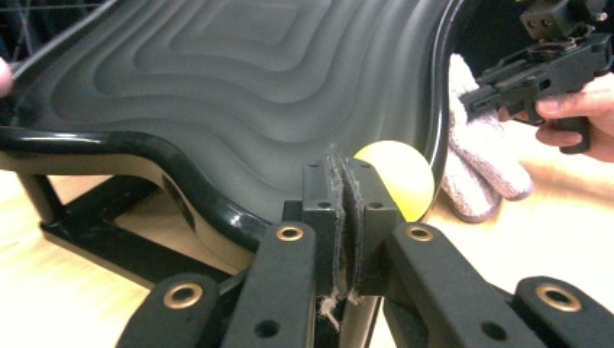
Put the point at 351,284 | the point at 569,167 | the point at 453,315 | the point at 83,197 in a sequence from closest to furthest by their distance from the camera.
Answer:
the point at 453,315, the point at 351,284, the point at 83,197, the point at 569,167

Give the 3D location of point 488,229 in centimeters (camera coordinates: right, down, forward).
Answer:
(16.6, 5.1, 28.6)

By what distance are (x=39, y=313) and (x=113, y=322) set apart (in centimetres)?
5.0

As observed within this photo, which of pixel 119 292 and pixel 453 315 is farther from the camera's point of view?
pixel 119 292

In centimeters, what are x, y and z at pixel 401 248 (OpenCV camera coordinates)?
(2.1, 1.7, 7.1)

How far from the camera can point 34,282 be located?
8.72 inches

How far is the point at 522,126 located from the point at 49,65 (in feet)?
1.87

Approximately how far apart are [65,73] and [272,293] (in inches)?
9.69

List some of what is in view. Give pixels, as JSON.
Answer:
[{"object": "ball", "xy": [401, 174]}]

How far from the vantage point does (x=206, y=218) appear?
0.459 feet

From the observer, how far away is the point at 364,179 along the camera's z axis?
0.10 metres

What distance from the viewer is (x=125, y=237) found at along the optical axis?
9.63 inches

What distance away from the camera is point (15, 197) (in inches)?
11.52

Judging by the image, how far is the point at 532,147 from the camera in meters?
0.42

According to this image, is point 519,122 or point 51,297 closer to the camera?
point 51,297

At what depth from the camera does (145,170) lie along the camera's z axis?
0.17m

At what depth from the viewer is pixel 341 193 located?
0.306 ft

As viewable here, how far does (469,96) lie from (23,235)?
1.315 ft
